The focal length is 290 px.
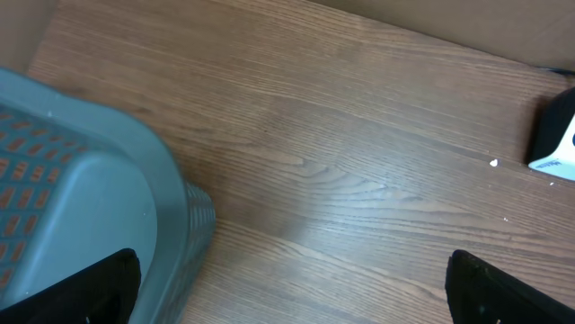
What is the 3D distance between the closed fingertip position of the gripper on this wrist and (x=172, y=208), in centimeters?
9.3

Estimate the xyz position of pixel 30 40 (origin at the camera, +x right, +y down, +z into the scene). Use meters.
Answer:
(-0.426, -0.201, 0.475)

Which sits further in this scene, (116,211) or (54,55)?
(54,55)

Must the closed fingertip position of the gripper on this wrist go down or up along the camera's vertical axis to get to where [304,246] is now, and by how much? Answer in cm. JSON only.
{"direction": "down", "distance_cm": 8.8}

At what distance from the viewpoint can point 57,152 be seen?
38.3cm

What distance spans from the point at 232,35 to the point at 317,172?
262mm

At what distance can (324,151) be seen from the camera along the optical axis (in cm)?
44.8

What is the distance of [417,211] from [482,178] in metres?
0.113

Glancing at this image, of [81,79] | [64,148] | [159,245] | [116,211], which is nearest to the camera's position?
[159,245]

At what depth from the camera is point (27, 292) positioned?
16.07 inches

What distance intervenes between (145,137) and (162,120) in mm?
317

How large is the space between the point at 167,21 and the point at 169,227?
43.9 centimetres

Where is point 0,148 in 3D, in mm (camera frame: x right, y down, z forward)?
(-314, -16, 315)

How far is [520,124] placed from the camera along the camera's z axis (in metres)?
0.449

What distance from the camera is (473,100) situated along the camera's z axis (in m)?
0.455

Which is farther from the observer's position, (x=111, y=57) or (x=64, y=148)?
(x=111, y=57)

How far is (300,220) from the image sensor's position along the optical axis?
436 mm

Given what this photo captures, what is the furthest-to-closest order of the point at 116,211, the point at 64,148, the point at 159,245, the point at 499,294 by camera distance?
the point at 116,211 → the point at 64,148 → the point at 159,245 → the point at 499,294

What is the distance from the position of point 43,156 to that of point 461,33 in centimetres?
61.6

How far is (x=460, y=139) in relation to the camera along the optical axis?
0.448 m

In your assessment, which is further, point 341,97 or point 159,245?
point 341,97

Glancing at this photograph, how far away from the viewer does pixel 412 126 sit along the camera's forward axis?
0.451m

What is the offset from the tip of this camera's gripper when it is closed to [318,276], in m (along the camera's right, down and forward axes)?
(0.044, 0.132, 0.330)

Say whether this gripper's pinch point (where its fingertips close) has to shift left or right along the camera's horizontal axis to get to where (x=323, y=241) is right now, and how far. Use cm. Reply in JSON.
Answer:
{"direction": "right", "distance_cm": 5.2}

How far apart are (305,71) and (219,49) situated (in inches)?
5.64

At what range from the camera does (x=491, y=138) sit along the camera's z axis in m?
0.447

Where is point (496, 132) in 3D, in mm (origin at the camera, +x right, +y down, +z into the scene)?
(321, -47, 448)
